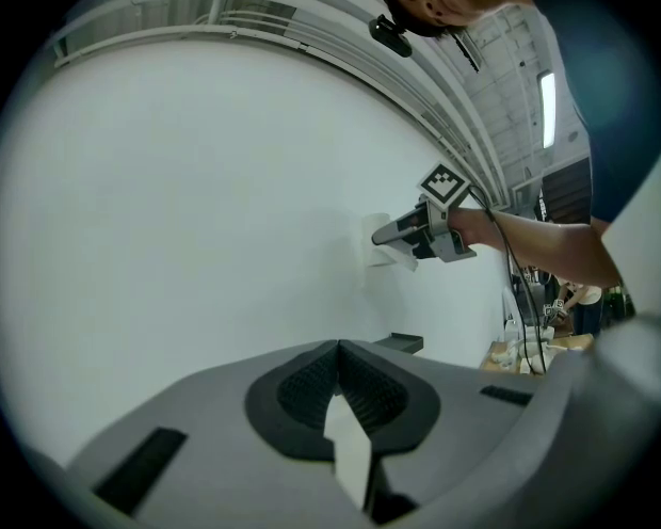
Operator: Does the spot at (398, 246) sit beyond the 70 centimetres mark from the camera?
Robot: No
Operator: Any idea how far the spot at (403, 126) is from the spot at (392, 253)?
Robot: 112.2 centimetres
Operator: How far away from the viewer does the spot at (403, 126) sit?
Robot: 81.7 centimetres
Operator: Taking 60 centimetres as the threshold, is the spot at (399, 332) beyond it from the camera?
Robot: No
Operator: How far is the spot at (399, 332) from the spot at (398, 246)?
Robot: 22.2 centimetres
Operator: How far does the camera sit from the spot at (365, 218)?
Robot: 31.3 centimetres
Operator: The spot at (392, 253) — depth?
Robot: 27.0 centimetres
